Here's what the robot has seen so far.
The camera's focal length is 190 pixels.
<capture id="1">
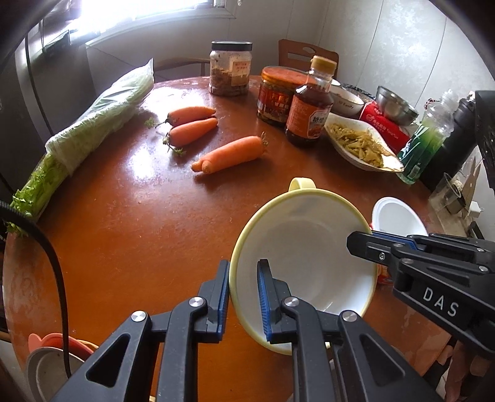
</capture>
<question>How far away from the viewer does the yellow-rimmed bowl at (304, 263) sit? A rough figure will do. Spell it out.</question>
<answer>six inches</answer>
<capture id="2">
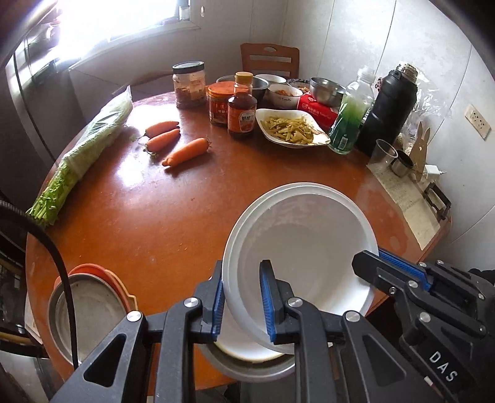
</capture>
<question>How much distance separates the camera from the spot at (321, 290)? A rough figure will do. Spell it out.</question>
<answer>six inches</answer>
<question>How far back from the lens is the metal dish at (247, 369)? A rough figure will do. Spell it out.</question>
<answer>six inches</answer>
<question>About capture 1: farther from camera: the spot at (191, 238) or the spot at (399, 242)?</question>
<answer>the spot at (191, 238)</answer>
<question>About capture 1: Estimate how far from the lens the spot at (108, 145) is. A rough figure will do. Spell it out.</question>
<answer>ten inches</answer>
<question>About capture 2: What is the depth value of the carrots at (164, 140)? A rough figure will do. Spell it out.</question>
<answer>fourteen inches</answer>
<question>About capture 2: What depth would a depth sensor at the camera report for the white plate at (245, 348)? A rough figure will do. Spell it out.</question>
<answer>seven inches</answer>
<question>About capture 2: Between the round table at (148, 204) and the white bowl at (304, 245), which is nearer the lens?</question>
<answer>the white bowl</answer>
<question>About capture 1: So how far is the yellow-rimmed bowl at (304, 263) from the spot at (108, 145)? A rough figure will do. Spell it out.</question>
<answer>fourteen inches</answer>
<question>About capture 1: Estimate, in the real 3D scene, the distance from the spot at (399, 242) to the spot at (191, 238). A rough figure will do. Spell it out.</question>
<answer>seven inches</answer>
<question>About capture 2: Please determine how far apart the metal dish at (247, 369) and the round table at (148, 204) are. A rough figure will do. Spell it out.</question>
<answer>twelve inches</answer>
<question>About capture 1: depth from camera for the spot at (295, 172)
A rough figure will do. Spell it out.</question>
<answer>ten inches</answer>
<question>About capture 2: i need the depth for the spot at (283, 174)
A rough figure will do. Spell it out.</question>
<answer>fourteen inches</answer>
